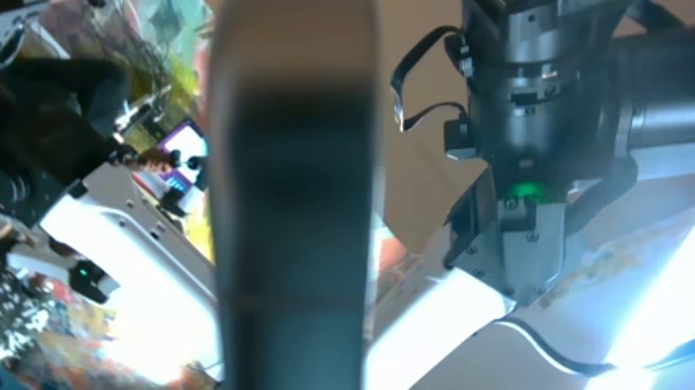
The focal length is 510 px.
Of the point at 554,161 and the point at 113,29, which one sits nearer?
the point at 554,161

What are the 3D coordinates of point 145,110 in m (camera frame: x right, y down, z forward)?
(-0.990, -0.410, 2.442)

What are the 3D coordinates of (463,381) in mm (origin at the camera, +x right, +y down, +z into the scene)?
(682, 1112, 3032)

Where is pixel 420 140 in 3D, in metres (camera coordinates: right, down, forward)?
(0.122, -0.091, 0.891)

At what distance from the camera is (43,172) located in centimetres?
33.4

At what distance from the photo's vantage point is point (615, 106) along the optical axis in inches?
10.11

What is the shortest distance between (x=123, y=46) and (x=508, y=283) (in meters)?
2.653

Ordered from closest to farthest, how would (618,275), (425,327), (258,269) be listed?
(258,269), (425,327), (618,275)

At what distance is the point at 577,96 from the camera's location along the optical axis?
26.0 centimetres

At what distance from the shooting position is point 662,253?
2507mm

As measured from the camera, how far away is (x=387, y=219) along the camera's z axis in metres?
0.999

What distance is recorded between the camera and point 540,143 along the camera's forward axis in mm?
273

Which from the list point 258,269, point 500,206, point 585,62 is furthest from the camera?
point 500,206

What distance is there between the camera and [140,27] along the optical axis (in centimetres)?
247.7

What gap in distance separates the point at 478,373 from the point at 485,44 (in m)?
3.029

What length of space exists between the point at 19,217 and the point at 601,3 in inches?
14.66

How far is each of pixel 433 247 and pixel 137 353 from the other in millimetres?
3575

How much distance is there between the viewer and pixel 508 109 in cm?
26.0

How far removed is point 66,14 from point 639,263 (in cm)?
306.3

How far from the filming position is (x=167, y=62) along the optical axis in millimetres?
2552

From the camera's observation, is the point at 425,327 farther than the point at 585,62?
Yes

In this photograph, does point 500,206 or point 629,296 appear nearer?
point 500,206

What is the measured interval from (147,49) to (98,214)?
2.447m
